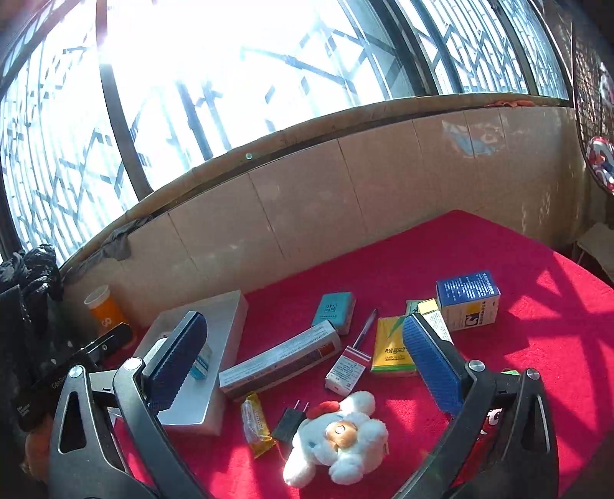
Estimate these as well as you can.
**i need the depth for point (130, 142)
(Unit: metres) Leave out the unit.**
0.472

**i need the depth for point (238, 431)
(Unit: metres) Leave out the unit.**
0.227

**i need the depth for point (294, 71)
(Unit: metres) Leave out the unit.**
0.565

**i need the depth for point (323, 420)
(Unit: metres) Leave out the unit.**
0.182

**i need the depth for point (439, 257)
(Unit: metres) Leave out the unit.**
0.386

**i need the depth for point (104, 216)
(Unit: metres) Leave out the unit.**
0.595

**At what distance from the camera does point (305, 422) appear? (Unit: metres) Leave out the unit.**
0.193

